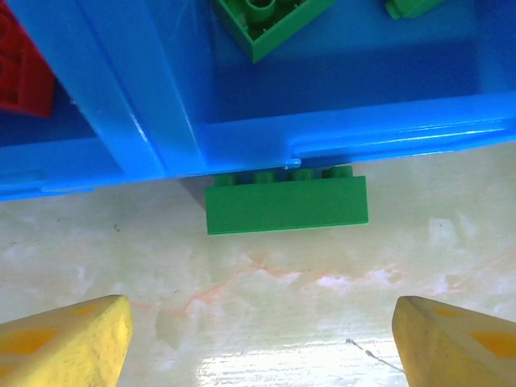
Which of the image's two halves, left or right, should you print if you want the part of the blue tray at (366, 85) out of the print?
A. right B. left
B
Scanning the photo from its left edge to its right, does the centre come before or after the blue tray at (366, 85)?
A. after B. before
B
